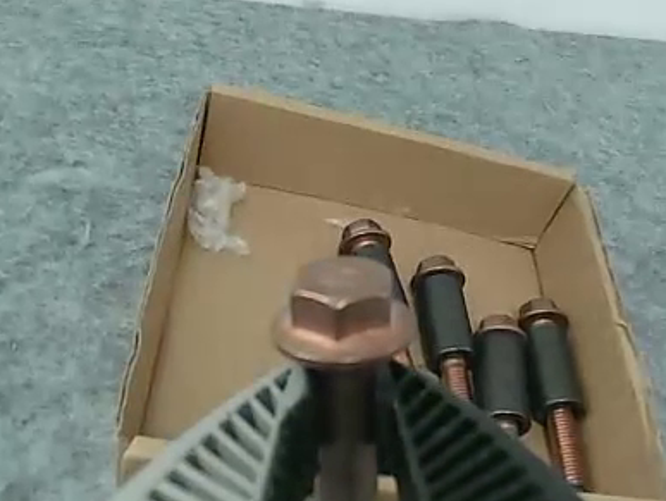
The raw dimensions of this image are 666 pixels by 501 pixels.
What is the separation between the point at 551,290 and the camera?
0.308 metres

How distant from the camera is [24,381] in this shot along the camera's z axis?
24.0 centimetres

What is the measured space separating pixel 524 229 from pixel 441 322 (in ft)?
0.255

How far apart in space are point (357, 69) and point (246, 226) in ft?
0.497

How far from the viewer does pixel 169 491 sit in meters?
0.096

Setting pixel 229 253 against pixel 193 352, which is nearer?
pixel 193 352

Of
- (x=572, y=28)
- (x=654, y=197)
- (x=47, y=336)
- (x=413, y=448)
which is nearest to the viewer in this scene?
(x=413, y=448)

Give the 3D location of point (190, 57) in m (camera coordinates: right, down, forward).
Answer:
(-0.068, -0.093, 0.389)

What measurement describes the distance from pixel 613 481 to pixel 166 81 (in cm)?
25.9

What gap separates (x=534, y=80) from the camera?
45.6cm

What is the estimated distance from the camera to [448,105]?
413mm

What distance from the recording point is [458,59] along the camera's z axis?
1.485 feet

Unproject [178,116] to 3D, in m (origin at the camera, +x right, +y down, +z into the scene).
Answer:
(-0.067, -0.059, 0.352)

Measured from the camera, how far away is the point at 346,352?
11.0cm

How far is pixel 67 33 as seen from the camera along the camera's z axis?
0.381m

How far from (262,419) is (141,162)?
231 millimetres

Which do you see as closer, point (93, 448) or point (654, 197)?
point (93, 448)

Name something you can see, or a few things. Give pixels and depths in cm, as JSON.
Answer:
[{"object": "bolt", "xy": [346, 324], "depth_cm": 11.0}, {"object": "small white scrap", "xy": [215, 209], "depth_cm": 29.2}]
